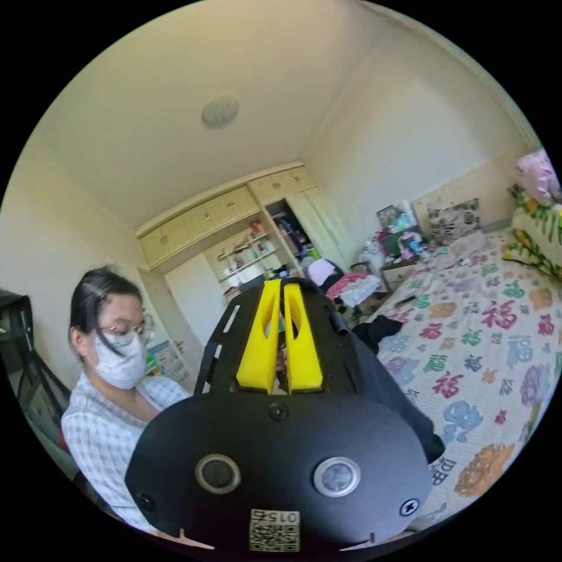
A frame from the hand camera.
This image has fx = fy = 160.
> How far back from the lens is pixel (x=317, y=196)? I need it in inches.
106.9 in
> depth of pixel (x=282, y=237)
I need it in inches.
102.7 in
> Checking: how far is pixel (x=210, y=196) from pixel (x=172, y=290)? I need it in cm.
178.4 cm
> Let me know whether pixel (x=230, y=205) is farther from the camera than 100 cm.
yes
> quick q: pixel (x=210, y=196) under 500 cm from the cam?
yes
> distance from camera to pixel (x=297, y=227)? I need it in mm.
2787 mm
